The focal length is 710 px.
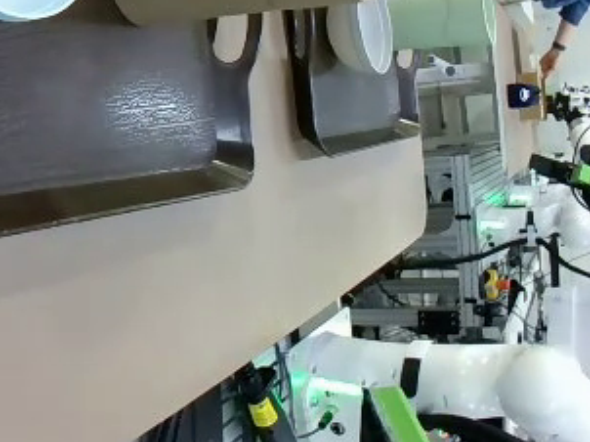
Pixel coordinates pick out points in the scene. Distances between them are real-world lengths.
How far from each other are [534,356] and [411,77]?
0.433m

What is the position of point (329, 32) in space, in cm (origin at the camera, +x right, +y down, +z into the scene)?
(3.9, -20.3, 74.7)

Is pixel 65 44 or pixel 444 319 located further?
pixel 444 319

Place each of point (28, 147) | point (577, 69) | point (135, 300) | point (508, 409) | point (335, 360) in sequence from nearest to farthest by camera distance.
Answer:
point (28, 147) < point (135, 300) < point (508, 409) < point (335, 360) < point (577, 69)

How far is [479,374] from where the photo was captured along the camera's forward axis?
0.946 m

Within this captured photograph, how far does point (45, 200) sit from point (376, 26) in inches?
20.76

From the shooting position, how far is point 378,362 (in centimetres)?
100.2

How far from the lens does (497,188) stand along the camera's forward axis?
270.6 cm

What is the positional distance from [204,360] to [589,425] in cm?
58.6

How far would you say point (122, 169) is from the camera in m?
0.445

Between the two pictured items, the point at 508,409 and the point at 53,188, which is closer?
the point at 53,188

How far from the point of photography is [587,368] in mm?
2395

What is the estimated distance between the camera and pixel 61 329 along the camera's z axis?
39.7cm

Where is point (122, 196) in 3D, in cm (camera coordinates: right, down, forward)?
(-10.4, -1.4, 42.0)

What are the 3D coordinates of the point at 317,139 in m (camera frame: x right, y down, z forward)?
(0.023, -0.080, 0.696)

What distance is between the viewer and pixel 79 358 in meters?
0.408

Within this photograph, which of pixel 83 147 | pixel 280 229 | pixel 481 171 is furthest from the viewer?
pixel 481 171

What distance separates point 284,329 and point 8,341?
0.341m

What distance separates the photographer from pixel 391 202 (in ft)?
3.211

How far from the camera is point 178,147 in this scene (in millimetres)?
503

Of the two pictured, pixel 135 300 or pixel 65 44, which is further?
pixel 135 300

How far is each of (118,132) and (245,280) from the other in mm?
200

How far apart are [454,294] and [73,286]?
223.9 centimetres
